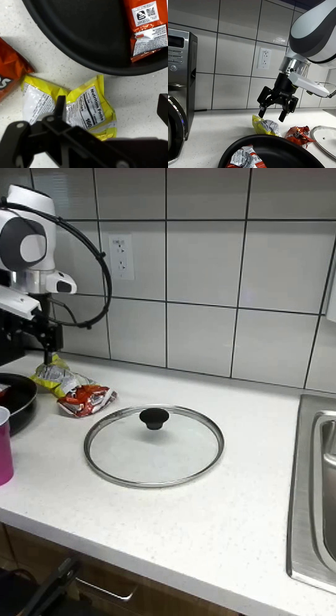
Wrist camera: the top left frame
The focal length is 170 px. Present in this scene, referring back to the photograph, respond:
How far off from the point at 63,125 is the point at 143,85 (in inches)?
9.34

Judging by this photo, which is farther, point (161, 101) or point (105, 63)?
point (105, 63)

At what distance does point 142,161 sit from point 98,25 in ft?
0.644

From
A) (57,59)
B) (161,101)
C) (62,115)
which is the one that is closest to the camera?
(62,115)

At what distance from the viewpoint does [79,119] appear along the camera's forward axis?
211mm

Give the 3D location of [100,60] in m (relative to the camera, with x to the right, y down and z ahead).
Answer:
(0.023, -0.031, 0.231)

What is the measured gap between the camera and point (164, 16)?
218mm

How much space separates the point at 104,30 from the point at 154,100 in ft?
0.566

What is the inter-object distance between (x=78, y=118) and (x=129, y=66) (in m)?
0.095

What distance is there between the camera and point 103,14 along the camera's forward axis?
234 millimetres

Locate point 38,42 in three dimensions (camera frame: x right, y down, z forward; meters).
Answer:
(-0.062, -0.056, 0.230)

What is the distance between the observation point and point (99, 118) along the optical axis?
215 millimetres

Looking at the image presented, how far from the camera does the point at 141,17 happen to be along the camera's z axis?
22.0 centimetres

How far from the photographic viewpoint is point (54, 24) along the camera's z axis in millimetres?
212

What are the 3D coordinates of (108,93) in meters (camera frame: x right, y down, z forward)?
(0.041, 0.017, 0.292)

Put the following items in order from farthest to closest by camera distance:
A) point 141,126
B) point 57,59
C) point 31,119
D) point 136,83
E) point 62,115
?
point 141,126
point 136,83
point 57,59
point 31,119
point 62,115

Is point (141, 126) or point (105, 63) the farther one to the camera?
point (141, 126)

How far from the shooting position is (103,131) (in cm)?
23.1

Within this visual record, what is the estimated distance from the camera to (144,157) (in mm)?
82

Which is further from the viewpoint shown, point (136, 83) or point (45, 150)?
point (136, 83)

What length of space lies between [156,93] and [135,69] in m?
0.129

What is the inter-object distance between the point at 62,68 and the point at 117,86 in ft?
0.327

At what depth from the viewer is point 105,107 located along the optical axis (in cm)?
21.8
